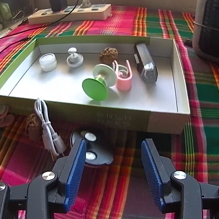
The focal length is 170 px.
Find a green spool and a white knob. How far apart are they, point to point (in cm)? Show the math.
Green spool: at (98, 84), depth ~ 18.3 cm
White knob: at (75, 57), depth ~ 24.0 cm
Offset across the image ~ 6.0 cm
Depth offset = 24.0 - 18.3 = 5.7 cm
Total distance = sqrt(offset across the image**2 + depth offset**2) = sqrt(6.0**2 + 5.7**2) = 8.3 cm
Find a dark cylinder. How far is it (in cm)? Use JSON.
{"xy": [144, 65], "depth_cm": 20.5}
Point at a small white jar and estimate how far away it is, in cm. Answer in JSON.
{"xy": [47, 61], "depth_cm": 24.3}
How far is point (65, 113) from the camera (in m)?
0.171
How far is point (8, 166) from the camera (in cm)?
14.8
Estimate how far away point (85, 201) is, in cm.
12.7
